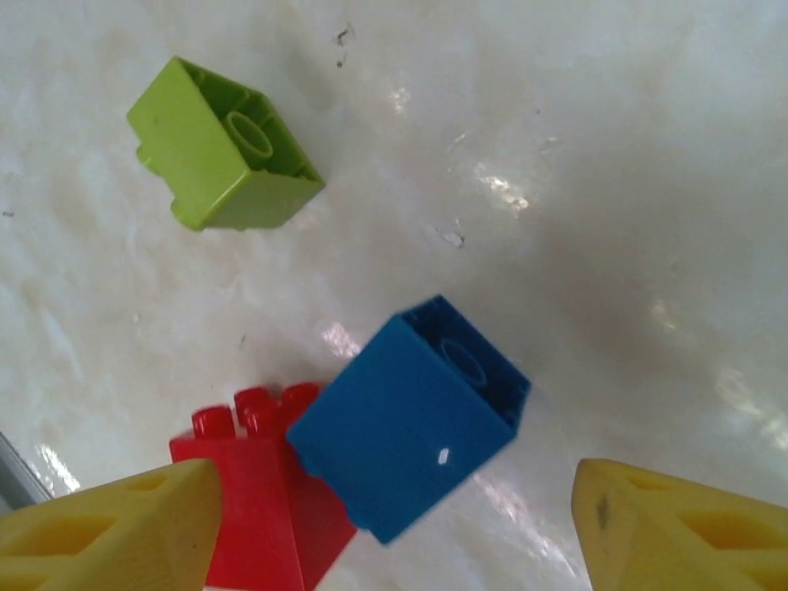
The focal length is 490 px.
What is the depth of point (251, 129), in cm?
11.8
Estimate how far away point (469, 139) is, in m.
0.113
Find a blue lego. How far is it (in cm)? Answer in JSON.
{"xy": [427, 403], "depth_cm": 9.1}
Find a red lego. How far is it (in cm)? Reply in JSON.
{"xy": [286, 530], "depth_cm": 10.8}
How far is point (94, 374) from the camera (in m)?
0.167
